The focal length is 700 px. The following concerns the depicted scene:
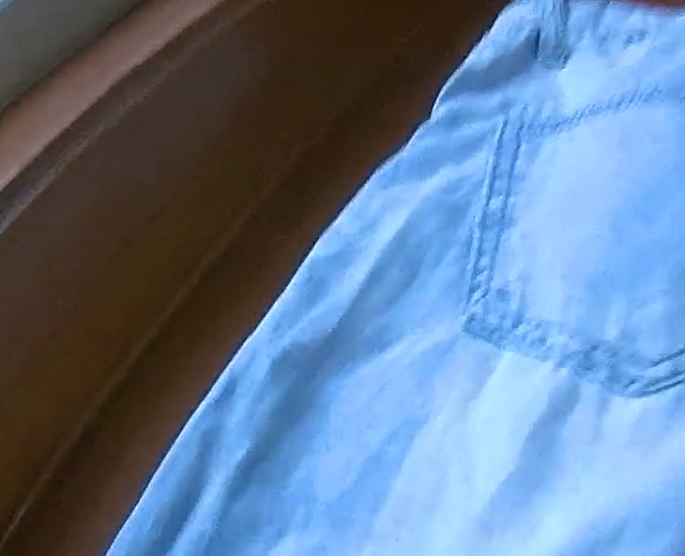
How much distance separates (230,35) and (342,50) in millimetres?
76

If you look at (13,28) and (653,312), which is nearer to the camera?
(653,312)

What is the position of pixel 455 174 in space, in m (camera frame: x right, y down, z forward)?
(0.044, -0.042, 0.279)

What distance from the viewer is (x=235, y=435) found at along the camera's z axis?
21.1cm

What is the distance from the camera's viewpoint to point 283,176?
0.30 m

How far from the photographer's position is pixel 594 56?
0.32m

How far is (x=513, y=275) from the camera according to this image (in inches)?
8.99

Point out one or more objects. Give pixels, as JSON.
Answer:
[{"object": "jeans", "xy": [601, 349]}]

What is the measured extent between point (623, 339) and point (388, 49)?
0.727 feet

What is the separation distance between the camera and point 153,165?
240 mm

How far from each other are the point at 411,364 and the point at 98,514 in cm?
11.0

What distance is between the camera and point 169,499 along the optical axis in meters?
0.20

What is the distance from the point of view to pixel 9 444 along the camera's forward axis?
20.0cm

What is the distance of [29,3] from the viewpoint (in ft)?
0.92

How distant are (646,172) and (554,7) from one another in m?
0.16

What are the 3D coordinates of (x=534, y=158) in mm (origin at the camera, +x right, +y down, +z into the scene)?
(75, -49, 273)

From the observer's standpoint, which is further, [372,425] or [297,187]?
[297,187]
